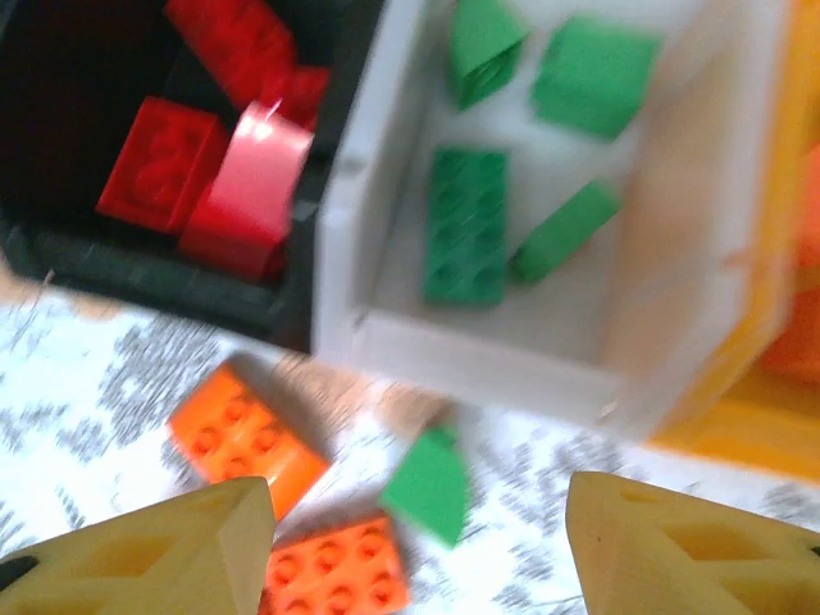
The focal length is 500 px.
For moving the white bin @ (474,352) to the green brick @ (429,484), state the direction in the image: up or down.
down

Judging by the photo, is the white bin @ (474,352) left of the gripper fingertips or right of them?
right

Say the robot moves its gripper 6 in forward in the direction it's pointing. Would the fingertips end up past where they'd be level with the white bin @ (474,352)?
yes

